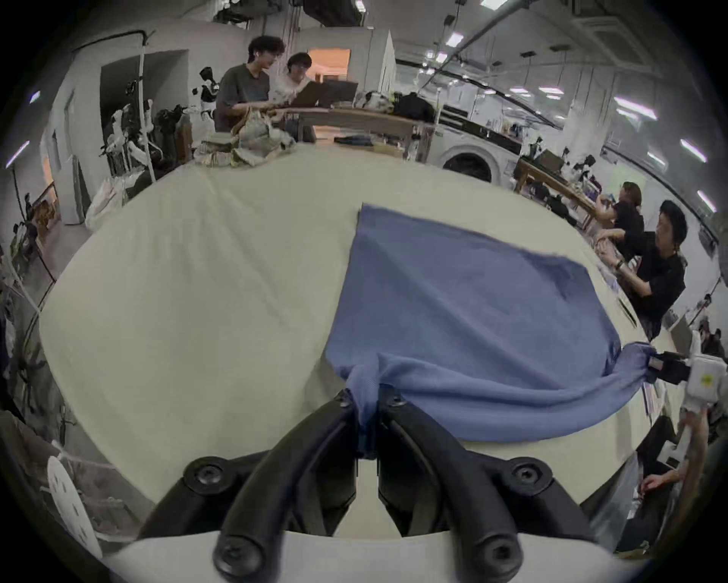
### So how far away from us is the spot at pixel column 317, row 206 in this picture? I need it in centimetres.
39.2

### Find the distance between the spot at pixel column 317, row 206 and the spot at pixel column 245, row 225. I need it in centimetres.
14.0

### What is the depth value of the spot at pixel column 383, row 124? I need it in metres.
1.031

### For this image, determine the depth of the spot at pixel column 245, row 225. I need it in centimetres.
32.6

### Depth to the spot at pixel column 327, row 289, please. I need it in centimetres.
26.2

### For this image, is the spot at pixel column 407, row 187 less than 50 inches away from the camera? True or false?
True.

